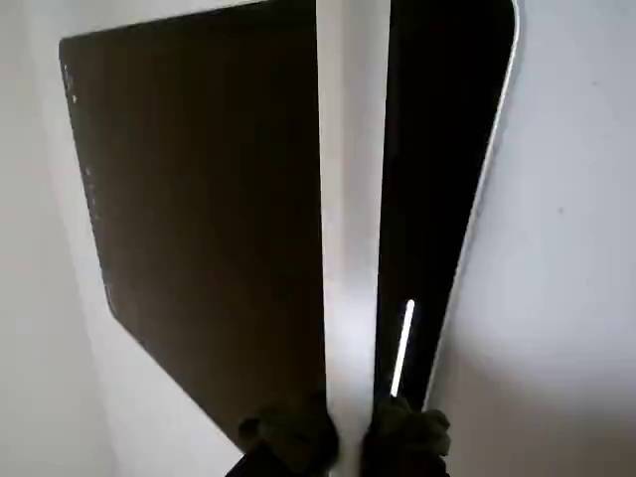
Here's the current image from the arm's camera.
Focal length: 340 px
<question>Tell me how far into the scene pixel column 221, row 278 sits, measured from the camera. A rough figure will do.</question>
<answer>The depth is 16 centimetres.</answer>
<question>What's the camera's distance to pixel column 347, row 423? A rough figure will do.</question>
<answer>Approximately 8 centimetres.</answer>
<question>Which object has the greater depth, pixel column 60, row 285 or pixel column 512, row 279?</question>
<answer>Probably pixel column 60, row 285.</answer>
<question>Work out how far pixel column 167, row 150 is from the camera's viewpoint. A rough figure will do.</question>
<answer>16 centimetres from the camera.</answer>
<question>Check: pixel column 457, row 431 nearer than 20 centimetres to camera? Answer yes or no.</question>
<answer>Yes</answer>
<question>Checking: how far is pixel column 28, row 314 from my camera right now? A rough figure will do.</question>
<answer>I'd estimate 38 centimetres.</answer>
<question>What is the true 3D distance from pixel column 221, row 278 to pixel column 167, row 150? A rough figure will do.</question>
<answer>I get 7 centimetres.</answer>
